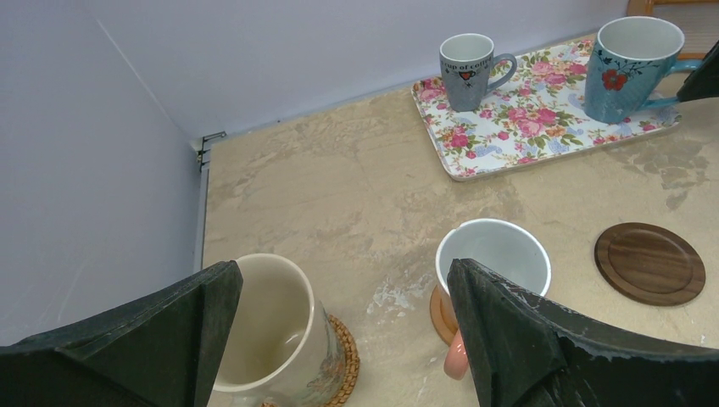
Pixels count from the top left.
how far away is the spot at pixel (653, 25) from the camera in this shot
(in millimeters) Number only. 417
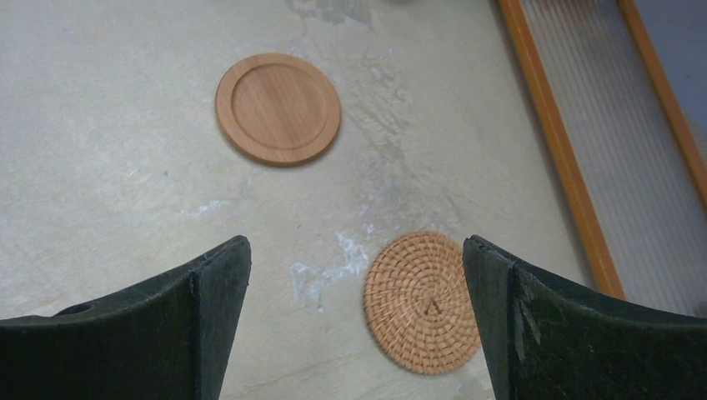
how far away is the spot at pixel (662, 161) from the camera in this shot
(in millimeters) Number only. 374
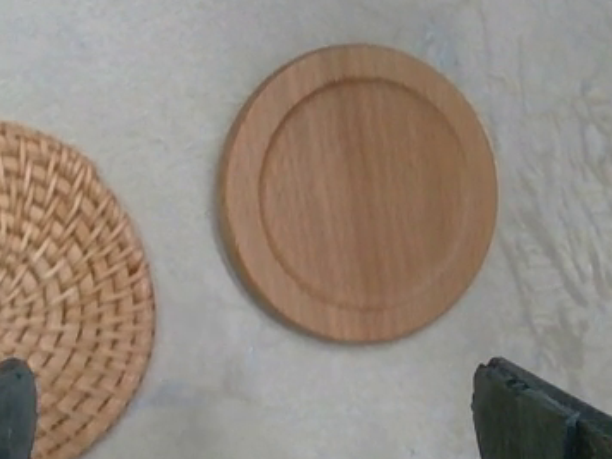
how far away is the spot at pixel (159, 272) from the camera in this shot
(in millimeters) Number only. 213
